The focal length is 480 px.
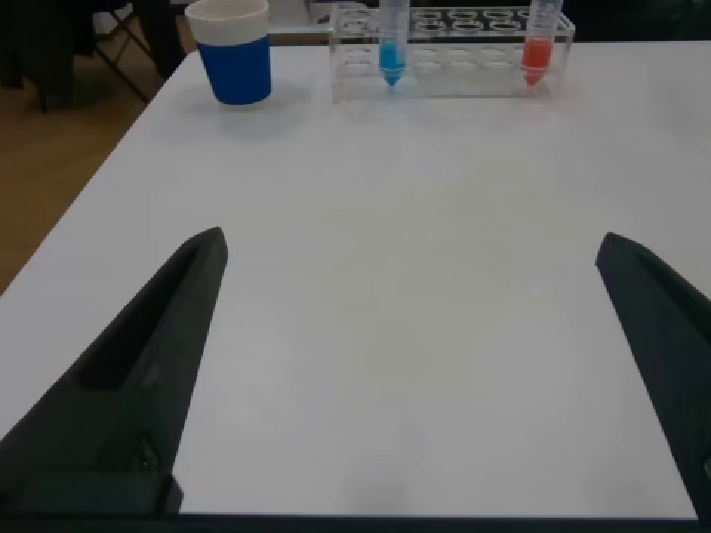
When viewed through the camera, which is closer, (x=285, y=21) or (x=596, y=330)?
(x=596, y=330)

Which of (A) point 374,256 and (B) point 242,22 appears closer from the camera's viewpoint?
(A) point 374,256

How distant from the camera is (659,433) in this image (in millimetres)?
230

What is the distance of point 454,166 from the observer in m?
0.407

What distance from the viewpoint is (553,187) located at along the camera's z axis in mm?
381

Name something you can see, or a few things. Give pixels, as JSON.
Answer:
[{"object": "rack", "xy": [451, 30]}]

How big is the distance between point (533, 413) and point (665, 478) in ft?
0.206

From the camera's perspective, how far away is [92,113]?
6.879 ft

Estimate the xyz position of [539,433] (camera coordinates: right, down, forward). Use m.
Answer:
(0.091, 0.082, 0.233)

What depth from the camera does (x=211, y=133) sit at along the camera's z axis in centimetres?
45.9

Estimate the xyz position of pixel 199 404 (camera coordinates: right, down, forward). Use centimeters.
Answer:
(-8.1, 7.2, 25.2)

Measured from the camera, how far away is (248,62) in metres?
0.459

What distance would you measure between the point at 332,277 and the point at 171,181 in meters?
0.182

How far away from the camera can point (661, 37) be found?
3.060 feet

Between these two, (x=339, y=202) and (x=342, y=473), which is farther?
(x=339, y=202)

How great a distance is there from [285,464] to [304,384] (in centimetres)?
4.4

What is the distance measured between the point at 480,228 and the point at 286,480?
0.216m

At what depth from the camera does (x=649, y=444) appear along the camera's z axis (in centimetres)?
22.6
